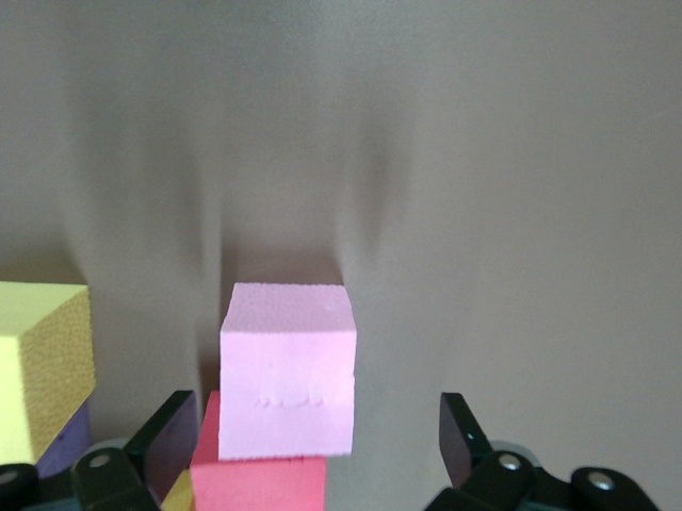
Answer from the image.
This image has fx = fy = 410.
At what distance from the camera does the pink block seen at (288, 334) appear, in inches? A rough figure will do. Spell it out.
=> Six inches.
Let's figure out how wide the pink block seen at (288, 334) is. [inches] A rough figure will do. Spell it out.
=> Two inches.
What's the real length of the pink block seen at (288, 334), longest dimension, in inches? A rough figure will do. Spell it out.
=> Three inches.
